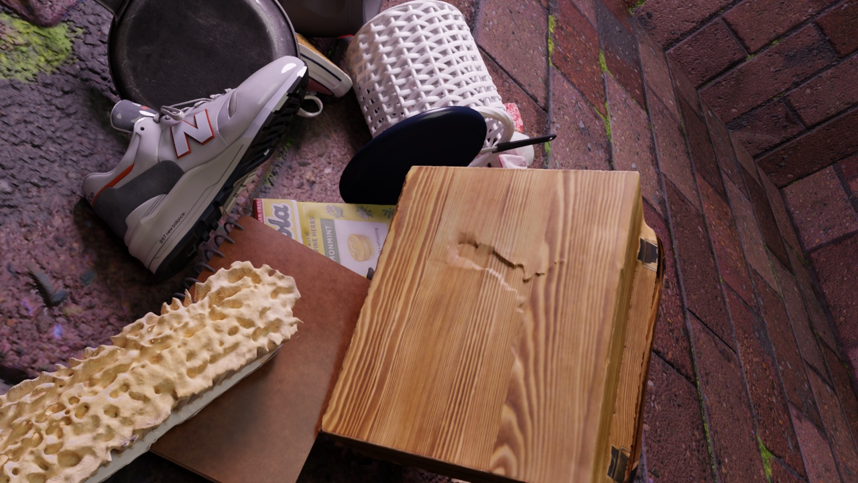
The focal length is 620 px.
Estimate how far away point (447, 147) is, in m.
0.792
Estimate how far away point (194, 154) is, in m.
0.516
